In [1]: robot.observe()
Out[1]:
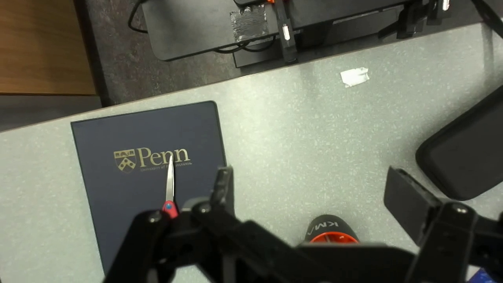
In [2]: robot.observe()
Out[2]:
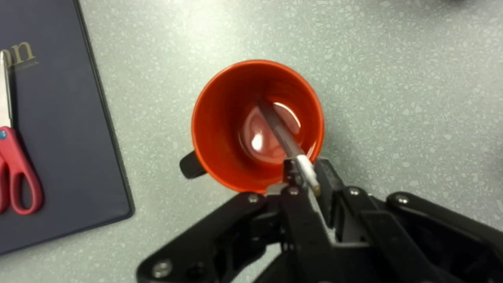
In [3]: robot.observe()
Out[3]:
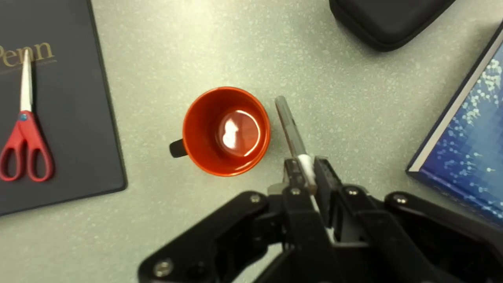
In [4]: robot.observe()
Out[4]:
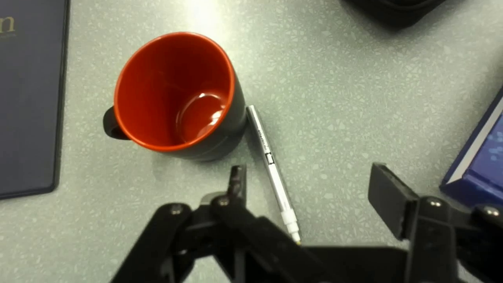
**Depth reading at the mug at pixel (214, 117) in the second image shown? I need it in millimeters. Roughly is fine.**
Seen from the camera, the mug at pixel (214, 117) in the second image shown lies at a depth of 216 millimetres.

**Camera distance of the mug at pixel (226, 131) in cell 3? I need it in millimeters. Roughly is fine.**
By my estimate, the mug at pixel (226, 131) in cell 3 is 358 millimetres from the camera.

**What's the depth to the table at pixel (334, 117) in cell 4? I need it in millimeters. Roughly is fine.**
Seen from the camera, the table at pixel (334, 117) in cell 4 lies at a depth of 257 millimetres.

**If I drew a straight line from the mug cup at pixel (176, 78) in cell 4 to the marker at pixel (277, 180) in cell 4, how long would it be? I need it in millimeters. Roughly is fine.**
The Euclidean distance from the mug cup at pixel (176, 78) in cell 4 to the marker at pixel (277, 180) in cell 4 measures 122 millimetres.

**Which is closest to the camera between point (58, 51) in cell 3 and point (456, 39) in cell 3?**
Measured from the camera, the closer of point (58, 51) in cell 3 and point (456, 39) in cell 3 is point (456, 39) in cell 3.

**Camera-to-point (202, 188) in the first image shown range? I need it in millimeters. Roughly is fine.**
Measured from the camera, point (202, 188) in the first image shown is 513 millimetres away.

